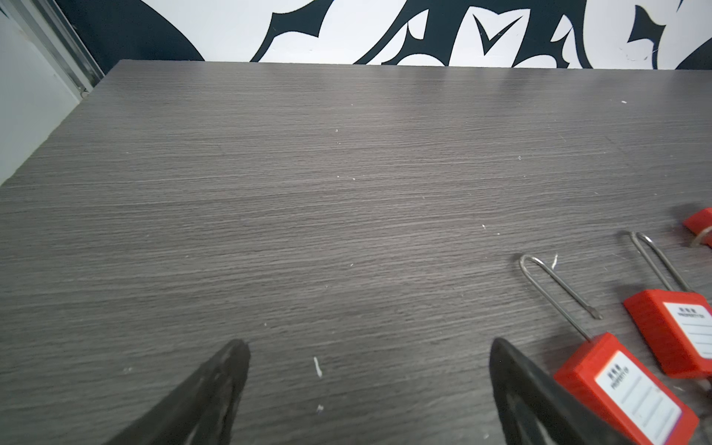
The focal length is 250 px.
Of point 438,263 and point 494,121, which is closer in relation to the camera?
point 438,263

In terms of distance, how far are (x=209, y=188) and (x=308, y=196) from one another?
0.087m

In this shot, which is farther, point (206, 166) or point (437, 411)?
point (206, 166)

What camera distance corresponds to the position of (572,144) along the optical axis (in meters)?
0.299

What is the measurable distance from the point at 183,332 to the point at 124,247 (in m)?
0.084

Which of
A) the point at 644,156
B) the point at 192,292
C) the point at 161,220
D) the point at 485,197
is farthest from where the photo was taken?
the point at 644,156

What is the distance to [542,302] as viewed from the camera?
0.175 meters

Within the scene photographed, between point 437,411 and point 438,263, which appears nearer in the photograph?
point 437,411

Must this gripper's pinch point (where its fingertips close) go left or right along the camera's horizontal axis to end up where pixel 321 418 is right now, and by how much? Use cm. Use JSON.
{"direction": "left", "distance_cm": 2.2}

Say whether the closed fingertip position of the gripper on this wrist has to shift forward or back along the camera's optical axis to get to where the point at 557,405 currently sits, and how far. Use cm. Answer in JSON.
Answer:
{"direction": "back", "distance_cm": 3.6}

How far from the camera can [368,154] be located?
0.261m

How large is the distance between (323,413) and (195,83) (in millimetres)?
376

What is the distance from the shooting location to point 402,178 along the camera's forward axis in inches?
9.59

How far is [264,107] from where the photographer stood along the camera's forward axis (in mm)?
302

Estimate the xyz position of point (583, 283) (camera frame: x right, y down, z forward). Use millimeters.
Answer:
(164, 50, 187)

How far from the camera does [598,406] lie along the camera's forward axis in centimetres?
12.8

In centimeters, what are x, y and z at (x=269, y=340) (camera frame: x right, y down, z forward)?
(-5.7, 7.2, 14.9)

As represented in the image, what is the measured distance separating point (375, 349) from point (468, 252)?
0.100 m

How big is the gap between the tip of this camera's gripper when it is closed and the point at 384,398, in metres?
0.062

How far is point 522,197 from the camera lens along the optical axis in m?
0.239

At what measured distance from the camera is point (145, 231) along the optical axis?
188 mm

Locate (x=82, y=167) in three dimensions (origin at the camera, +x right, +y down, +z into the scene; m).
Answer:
(-0.254, -0.038, 0.223)

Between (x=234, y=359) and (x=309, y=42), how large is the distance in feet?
1.330

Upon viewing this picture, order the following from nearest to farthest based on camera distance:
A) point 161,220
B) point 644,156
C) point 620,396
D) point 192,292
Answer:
point 620,396 → point 192,292 → point 161,220 → point 644,156

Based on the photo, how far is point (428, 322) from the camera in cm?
16.2

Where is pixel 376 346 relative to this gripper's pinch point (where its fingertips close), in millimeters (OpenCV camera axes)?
(7, 26, 57)

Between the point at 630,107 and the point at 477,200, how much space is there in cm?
35.2
